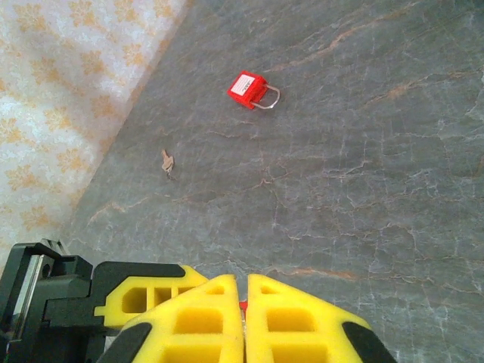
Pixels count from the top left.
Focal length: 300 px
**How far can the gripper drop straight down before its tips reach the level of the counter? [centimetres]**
About 15.3 centimeters

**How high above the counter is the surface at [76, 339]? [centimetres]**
About 16.1 centimeters

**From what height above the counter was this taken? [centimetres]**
About 23.2 centimeters

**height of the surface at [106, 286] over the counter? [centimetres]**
About 16.4 centimeters

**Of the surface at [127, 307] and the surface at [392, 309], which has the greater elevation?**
The surface at [127, 307]

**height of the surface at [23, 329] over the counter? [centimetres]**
About 18.3 centimeters

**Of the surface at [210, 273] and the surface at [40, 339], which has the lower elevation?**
The surface at [210, 273]

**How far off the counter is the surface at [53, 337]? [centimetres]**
About 17.3 centimeters

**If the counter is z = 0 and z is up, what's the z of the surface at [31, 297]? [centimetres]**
About 18.4 centimeters

